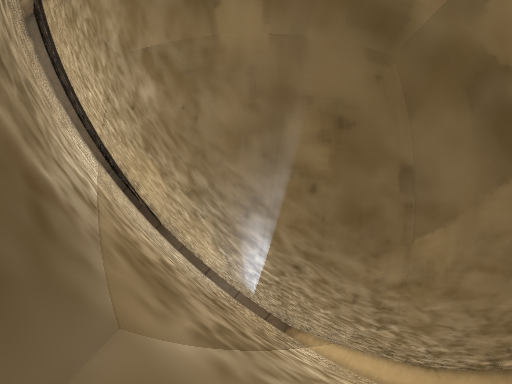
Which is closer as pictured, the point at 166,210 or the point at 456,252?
the point at 456,252

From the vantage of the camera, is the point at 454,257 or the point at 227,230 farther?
the point at 227,230

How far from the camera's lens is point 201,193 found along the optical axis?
0.336 metres

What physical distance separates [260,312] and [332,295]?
2166mm

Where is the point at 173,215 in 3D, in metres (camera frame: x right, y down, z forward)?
(-0.374, 0.107, 0.862)

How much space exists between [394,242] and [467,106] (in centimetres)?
11.3

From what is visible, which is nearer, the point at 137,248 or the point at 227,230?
the point at 137,248

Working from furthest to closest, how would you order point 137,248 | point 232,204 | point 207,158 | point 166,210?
point 166,210 → point 232,204 → point 207,158 → point 137,248

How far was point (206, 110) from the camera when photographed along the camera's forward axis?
162mm

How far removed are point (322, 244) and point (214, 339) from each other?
14.9cm

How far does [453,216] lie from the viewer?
78 mm

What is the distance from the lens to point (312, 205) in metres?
0.164

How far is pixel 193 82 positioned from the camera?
0.472 feet

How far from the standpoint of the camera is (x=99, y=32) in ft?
0.543

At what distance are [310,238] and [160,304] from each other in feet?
0.547

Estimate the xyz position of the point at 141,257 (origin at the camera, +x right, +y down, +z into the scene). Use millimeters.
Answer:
(-86, 49, 130)

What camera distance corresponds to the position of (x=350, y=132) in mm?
96

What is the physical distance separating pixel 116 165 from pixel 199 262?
4.920ft

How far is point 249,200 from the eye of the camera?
23.4cm

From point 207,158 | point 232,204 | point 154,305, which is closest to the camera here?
point 154,305

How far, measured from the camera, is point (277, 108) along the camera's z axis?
0.116m

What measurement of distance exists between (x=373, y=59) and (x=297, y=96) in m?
0.048

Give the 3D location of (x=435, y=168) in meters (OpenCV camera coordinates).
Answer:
(0.090, -0.012, 0.073)
